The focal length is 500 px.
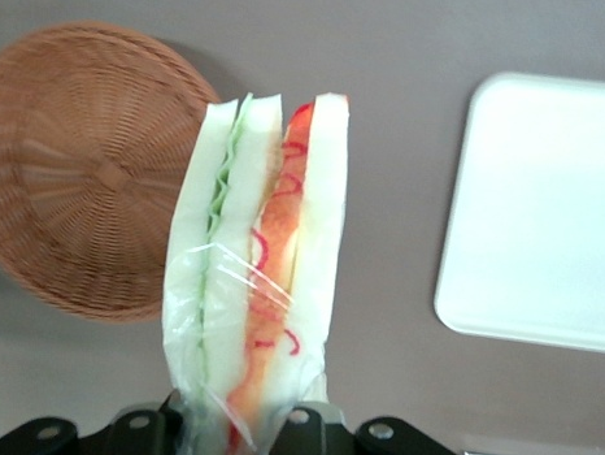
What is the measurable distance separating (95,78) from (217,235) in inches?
16.81

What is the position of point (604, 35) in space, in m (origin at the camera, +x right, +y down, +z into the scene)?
(0.275, -0.174, 0.450)

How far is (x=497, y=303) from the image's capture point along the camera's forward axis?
0.529m

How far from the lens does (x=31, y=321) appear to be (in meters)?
0.599

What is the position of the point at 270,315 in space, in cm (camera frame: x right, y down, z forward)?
(-0.8, 2.2, 12.6)

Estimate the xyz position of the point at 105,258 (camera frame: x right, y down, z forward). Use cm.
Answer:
(-21.4, 3.3, 54.8)

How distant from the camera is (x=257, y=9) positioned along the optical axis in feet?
1.554

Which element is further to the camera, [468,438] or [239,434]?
[468,438]

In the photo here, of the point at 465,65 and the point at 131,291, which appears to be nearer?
the point at 465,65

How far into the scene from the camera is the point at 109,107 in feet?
1.645

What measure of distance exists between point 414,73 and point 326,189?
1.219 ft

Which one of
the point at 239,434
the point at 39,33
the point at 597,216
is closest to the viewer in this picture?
the point at 239,434

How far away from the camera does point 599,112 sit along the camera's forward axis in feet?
1.529

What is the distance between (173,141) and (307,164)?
385 millimetres

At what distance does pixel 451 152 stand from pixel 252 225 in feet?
1.304

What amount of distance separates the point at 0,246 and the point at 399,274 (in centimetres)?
41.6

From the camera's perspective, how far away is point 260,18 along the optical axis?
1.560ft

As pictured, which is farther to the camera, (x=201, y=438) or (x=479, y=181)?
(x=479, y=181)

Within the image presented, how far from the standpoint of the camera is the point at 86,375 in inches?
24.10

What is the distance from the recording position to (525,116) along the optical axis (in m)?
0.473

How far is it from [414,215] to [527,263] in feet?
0.411

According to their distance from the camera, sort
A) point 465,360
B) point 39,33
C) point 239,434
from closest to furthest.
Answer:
point 239,434 → point 39,33 → point 465,360

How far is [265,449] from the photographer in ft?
0.369
